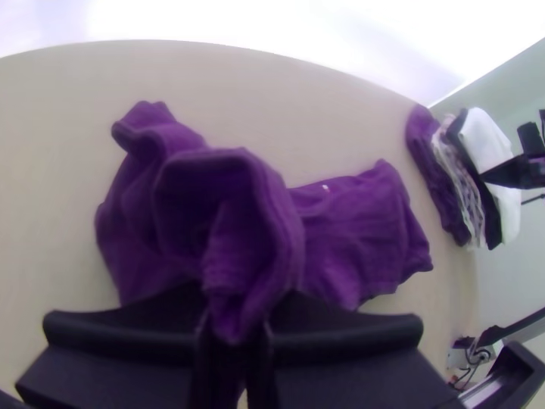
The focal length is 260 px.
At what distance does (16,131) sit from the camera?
0.542ft

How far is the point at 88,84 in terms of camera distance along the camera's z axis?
22.0 cm

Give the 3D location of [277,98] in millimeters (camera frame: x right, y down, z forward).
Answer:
(10, -150, 351)

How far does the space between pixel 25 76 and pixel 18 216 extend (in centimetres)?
18.2

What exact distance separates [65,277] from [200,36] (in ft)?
1.544

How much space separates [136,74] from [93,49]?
0.080m

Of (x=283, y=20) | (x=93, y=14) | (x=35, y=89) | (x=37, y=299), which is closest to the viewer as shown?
(x=37, y=299)

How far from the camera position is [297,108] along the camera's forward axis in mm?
365

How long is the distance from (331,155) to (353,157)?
52 mm

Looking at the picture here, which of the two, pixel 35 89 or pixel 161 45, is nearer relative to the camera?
pixel 35 89

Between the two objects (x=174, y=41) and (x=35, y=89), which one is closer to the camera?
(x=35, y=89)

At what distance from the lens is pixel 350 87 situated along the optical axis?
46.7 cm

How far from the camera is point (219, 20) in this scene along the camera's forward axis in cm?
39.6

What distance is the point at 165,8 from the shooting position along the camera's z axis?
13.00 inches

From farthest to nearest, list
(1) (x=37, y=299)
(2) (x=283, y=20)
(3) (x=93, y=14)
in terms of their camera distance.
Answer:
1. (2) (x=283, y=20)
2. (3) (x=93, y=14)
3. (1) (x=37, y=299)

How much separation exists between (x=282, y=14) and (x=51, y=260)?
546 mm

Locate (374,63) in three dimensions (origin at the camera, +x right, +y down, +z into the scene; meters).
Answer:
(0.305, -0.397, 0.630)

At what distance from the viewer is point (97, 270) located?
0.611 feet

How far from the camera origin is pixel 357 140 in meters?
0.420

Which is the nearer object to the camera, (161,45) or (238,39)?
(161,45)

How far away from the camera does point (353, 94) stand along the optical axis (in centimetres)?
46.5

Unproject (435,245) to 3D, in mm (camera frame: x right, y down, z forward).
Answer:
(361, 85, 486)

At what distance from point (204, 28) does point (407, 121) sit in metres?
0.494
